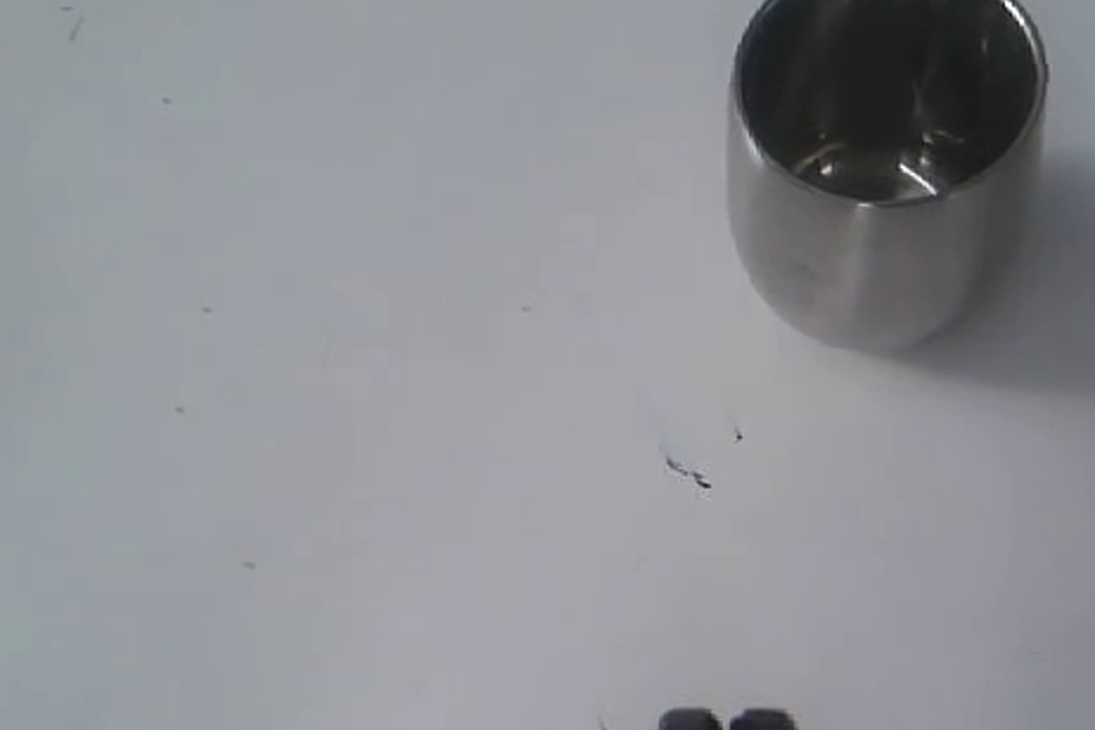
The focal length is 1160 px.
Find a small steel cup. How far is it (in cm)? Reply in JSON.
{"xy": [887, 86], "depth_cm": 29.8}
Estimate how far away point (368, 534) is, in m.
0.310
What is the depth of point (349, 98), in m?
0.371
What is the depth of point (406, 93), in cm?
36.9
